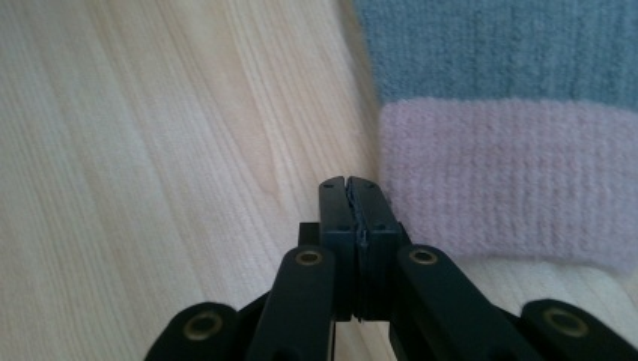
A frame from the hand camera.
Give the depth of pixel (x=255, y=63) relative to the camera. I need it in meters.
0.128 meters
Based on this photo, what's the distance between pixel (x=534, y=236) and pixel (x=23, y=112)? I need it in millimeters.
194 millimeters
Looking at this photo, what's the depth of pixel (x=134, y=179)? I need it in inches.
5.0 inches
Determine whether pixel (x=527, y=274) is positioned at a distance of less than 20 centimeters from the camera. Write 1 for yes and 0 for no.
1
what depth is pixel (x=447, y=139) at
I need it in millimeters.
104 millimeters
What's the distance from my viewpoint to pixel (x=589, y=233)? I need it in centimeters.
9.5 centimeters
